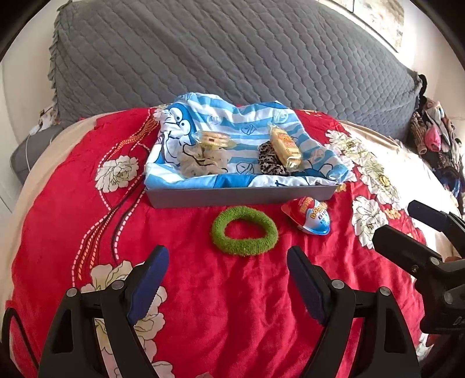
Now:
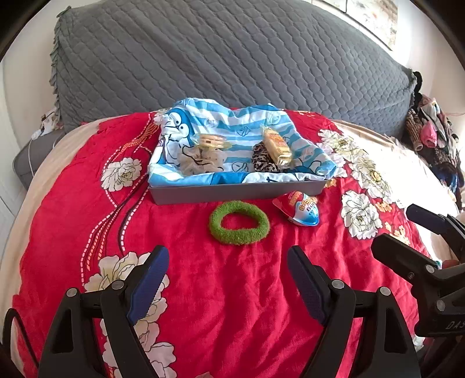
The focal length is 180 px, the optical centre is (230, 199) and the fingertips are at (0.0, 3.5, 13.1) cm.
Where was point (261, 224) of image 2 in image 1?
[269, 233]
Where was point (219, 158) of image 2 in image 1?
[223, 157]
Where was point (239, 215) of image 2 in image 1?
[245, 223]
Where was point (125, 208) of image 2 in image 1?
[120, 212]
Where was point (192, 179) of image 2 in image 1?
[193, 182]
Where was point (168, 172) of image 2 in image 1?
[166, 173]
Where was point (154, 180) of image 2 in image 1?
[151, 181]
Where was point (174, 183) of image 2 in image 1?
[173, 185]
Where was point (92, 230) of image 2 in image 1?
[84, 235]
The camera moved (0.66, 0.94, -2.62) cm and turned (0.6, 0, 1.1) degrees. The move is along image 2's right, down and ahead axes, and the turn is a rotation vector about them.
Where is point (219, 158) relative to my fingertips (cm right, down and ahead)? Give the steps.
In image 1: (223, 157)
Lens distortion: small
Without the rotation = (223, 157) rotated by (-0.6, 0, -1.1) degrees = (222, 159)
Parallax in x = 222 - 219 = 3 px, too small to triangulate
Depth ≈ 29.9 cm
Right of the camera ≈ -1.8 cm
Down from the camera ≈ -7.0 cm
From the fingertips = (right, down, depth) - fingertips = (-1.8, -7.0, 29.9) - (0.0, 3.5, 13.1) = (-1.8, -10.5, 16.8) cm
Between the fingers? no
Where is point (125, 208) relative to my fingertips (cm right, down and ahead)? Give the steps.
In image 1: (120, 212)
Lens distortion: too large to triangulate
Depth ≈ 25.9 cm
Right of the camera ≈ -17.1 cm
Down from the camera ≈ 1.5 cm
From the fingertips = (right, down, depth) - fingertips = (-17.1, 1.5, 25.9) - (0.0, 3.5, 13.1) = (-17.1, -2.0, 12.8) cm
Between the fingers? no
